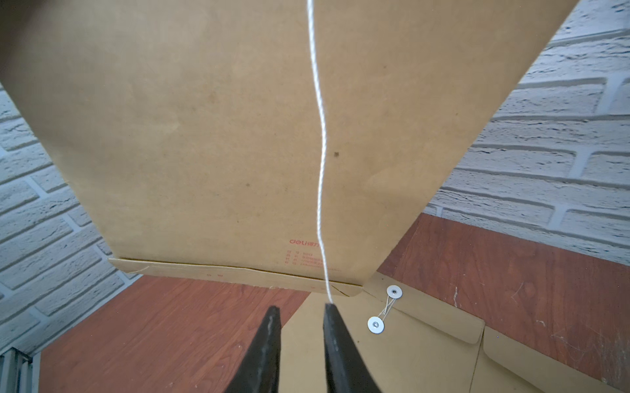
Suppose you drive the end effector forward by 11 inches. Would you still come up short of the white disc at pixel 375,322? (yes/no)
No
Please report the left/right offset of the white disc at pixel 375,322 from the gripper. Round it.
Right: 4 inches
